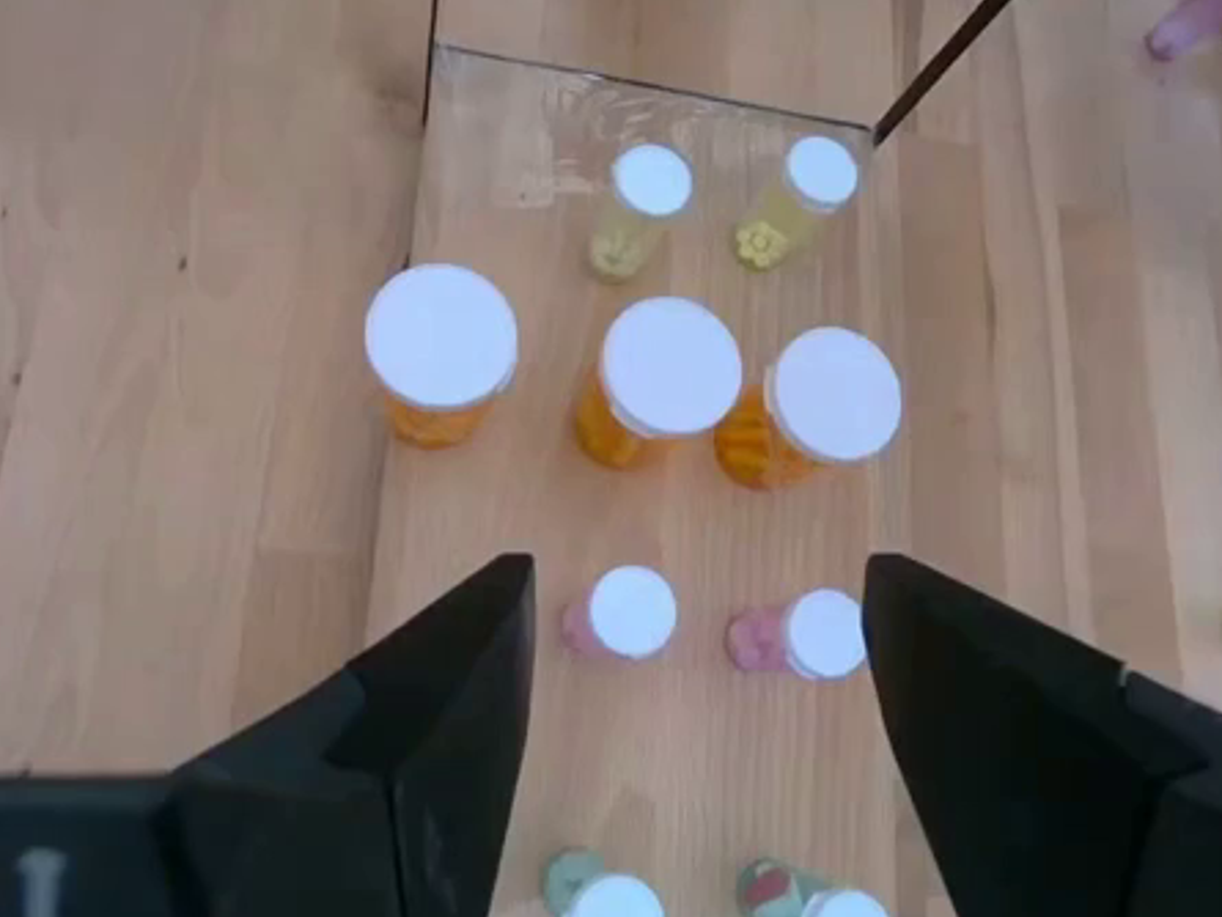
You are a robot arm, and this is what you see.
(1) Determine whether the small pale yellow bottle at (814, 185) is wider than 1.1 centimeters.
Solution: Yes
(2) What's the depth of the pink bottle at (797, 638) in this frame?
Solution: Around 27 centimeters
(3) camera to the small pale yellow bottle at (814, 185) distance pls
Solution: Around 32 centimeters
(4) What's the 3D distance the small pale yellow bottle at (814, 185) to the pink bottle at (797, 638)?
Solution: Around 16 centimeters
